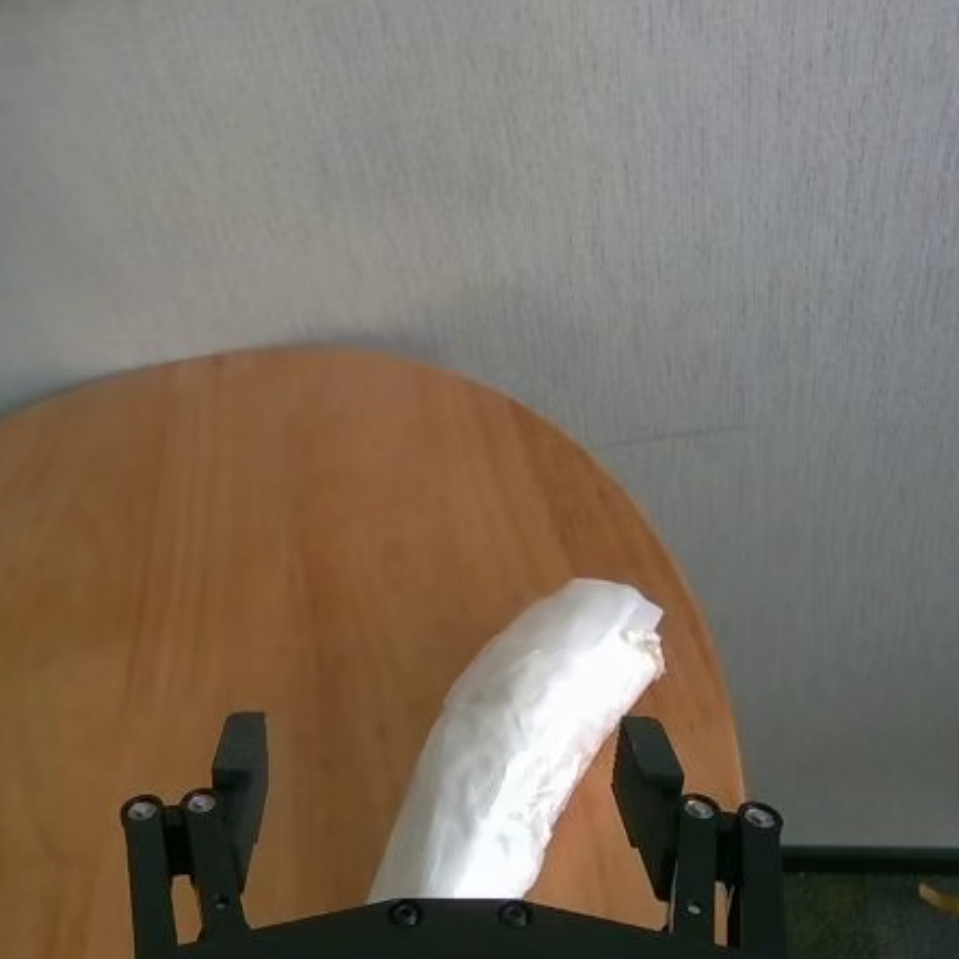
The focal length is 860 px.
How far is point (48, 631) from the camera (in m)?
0.410
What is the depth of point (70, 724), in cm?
36.3
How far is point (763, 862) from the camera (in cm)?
12.8
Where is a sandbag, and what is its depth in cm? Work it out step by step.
Position in the image: (548, 691)
Endpoints: (442, 707), (575, 788)
Apparent size = sqrt((575 - 442)^2 + (788 - 707)^2) = 156 px
Actual size ≈ 4.7 cm
Depth = focal length * actual size / apparent size = 860 * 4.7 / 156 = 25.9 cm
